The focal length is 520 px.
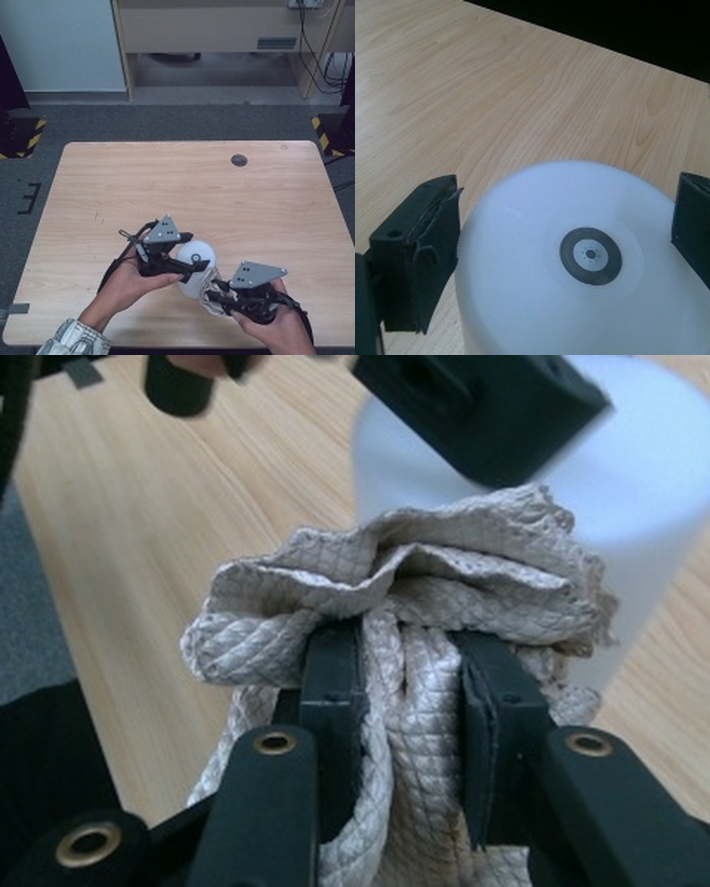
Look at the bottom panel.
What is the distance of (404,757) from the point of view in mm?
85

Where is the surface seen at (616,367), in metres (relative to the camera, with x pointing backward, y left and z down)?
(-0.126, -0.064, -0.062)

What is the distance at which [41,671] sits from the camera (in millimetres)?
1024

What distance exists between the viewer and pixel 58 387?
40.2 centimetres

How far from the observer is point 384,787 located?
0.081 m

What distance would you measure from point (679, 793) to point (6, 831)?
299mm

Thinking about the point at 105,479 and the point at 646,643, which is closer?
the point at 646,643

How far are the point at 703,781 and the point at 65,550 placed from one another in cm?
31.8

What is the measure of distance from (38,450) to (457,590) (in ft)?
1.186

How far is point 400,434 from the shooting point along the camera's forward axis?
11.8 centimetres

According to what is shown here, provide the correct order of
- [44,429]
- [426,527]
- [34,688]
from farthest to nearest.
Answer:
[34,688]
[44,429]
[426,527]

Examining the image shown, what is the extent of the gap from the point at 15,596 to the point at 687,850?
1369 millimetres

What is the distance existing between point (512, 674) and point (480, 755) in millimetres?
14

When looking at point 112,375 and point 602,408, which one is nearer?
point 602,408

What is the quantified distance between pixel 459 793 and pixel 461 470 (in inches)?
2.20

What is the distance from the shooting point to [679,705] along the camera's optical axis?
0.200m

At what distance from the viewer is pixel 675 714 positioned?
0.651ft

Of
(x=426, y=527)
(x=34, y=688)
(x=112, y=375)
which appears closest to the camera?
(x=426, y=527)

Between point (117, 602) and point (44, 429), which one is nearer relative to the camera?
point (117, 602)

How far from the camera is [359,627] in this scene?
101mm

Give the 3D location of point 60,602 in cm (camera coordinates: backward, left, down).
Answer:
(-26.1, 15.0, -0.9)

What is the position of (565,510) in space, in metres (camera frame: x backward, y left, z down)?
(-0.083, -0.034, -0.018)

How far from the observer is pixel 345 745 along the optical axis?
75 mm
